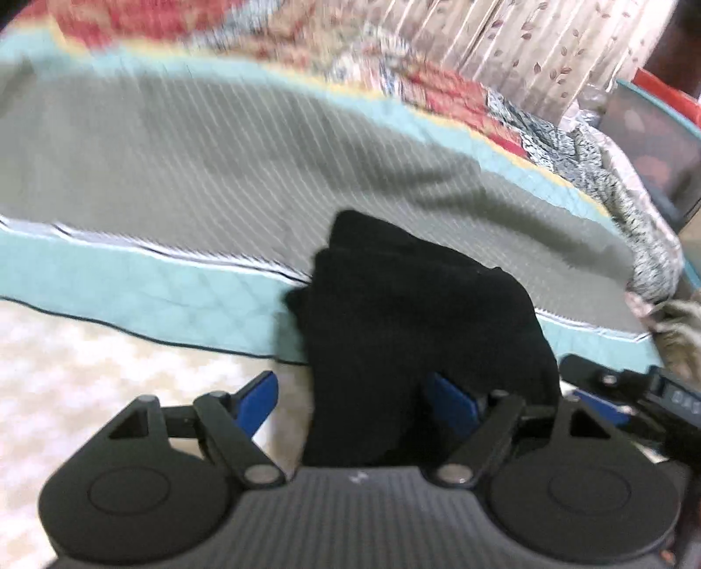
Could you estimate how far the spot at (377, 177) is from the camera?
Options: 15.4 inches | 10.1 inches | 23.3 inches
Answer: 15.4 inches
Range to the spot at (134, 208)?
Options: 18.8 inches | 66.9 inches | 35.5 inches | 10.0 inches
Answer: 10.0 inches
Relative to the camera, is the spot at (343, 312) farther off than the spot at (443, 226)?
Options: No | Yes
Answer: No
The spot at (91, 409) or the spot at (523, 81): which one is farther away from the camera?
Options: the spot at (91, 409) | the spot at (523, 81)
Answer: the spot at (523, 81)
